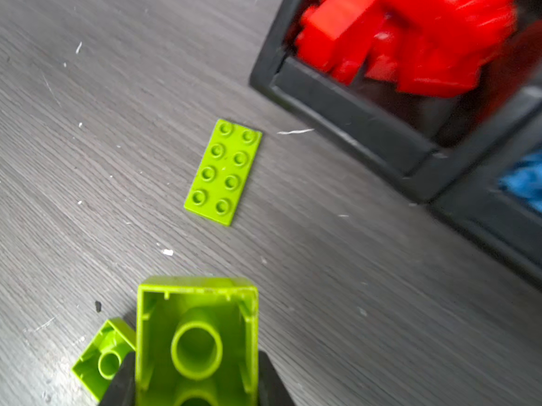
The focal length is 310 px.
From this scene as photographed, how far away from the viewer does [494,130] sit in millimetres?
156

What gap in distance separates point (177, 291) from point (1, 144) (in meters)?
0.225

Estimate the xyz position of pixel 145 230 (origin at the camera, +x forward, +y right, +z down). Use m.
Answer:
(0.196, -0.084, 0.018)

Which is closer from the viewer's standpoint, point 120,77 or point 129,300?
point 129,300

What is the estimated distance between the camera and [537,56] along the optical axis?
0.162 metres

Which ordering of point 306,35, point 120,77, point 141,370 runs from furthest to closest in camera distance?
point 120,77 > point 306,35 > point 141,370

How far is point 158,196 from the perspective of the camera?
202 millimetres

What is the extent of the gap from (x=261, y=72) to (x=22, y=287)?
0.662 feet

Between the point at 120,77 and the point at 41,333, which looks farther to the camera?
the point at 120,77

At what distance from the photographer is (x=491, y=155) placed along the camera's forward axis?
160 millimetres

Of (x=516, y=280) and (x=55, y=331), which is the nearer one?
(x=55, y=331)

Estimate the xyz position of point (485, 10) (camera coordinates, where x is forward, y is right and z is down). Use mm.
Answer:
(175, 100, -88)

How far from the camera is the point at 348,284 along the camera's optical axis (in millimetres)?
203

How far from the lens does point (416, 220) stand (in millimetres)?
215

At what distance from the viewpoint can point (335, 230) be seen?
20.9cm

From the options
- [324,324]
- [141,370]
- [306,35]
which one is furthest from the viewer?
[324,324]

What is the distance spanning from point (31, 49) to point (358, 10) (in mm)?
248

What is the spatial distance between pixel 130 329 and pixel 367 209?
0.160 metres

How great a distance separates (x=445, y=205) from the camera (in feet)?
0.586

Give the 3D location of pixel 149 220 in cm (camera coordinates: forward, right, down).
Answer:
(19.8, -8.2, 1.2)

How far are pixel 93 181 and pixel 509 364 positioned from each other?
0.866 ft

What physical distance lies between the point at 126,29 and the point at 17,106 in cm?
10.5

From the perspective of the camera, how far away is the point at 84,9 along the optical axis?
0.761 ft
